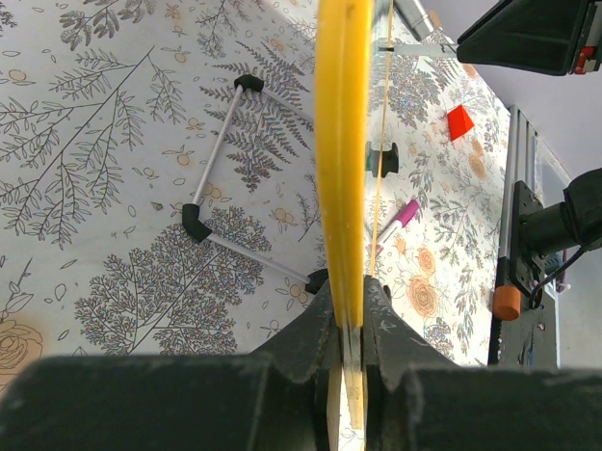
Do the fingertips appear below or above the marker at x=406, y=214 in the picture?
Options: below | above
below
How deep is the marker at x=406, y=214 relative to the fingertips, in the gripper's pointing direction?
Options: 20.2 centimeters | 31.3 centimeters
20.2 centimeters
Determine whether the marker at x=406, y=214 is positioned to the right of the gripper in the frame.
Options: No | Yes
Yes
